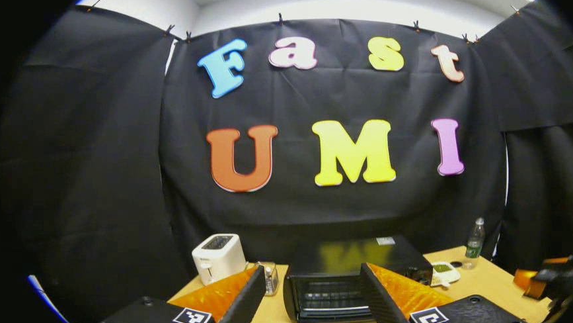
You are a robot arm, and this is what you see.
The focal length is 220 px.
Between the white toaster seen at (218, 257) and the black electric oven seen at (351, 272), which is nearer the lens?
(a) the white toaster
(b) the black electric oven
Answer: b
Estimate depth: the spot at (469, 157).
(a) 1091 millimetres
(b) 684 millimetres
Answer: b
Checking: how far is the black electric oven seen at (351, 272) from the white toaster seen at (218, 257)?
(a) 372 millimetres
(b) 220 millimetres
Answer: a
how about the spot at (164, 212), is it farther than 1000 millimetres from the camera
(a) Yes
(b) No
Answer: b
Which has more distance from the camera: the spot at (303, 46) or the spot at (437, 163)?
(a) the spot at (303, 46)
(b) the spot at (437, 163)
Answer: a
